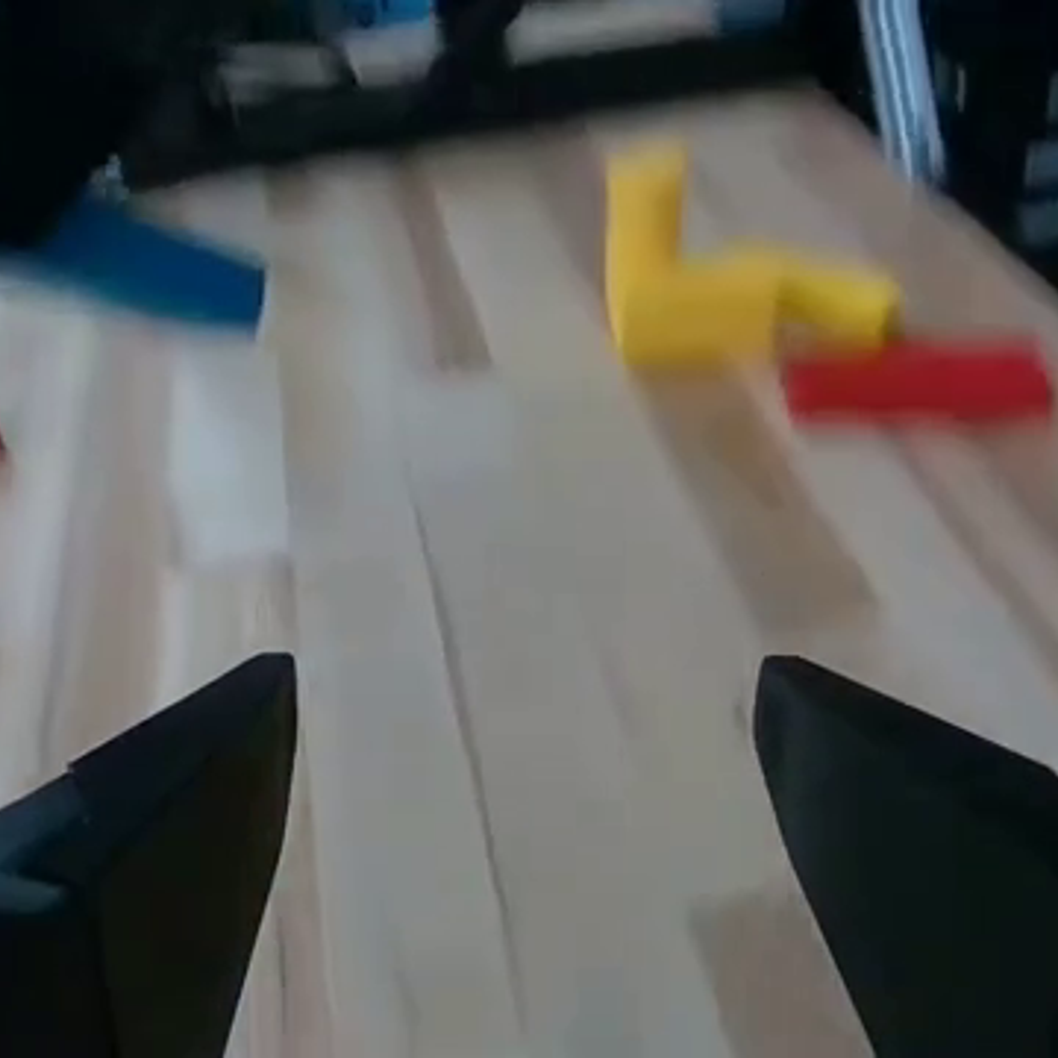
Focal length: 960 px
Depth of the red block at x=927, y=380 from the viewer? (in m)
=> roughly 0.339 metres
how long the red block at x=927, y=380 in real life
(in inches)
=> roughly 3.6 inches
